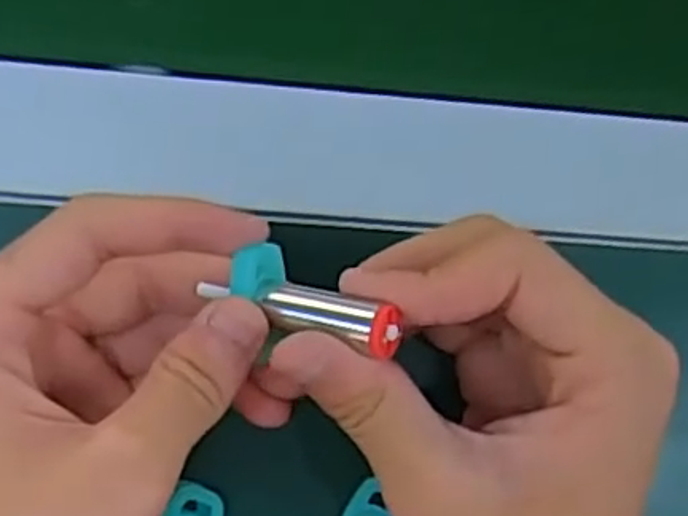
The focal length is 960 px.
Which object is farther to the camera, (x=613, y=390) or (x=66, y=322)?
(x=66, y=322)

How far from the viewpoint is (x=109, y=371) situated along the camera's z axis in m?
0.265

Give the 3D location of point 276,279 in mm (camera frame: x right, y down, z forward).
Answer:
(-18, 6, 254)

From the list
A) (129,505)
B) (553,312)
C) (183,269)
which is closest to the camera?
(129,505)

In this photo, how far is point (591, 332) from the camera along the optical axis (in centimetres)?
23.3

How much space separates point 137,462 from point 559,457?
4.04 inches

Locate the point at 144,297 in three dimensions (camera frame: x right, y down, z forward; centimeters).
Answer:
(-5.6, 1.1, 26.7)

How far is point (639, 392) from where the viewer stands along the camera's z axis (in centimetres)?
23.4

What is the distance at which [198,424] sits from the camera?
9.24 inches

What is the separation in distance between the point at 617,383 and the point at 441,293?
0.047 metres

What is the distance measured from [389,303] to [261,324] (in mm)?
33

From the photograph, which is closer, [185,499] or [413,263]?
[413,263]

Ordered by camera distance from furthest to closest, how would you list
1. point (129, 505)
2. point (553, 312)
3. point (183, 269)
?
point (183, 269), point (553, 312), point (129, 505)

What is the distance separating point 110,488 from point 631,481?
0.128m

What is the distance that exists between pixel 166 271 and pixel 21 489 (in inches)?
3.03

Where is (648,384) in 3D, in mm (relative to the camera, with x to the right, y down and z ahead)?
(74, 31, 235)

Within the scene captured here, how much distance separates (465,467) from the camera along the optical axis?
243 millimetres

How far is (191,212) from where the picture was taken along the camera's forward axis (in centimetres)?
24.5

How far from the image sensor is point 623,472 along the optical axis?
239 millimetres

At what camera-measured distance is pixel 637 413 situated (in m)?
0.235

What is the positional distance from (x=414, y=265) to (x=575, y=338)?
4.3 cm

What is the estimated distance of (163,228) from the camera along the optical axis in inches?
9.62

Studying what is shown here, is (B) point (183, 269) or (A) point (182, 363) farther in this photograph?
(B) point (183, 269)
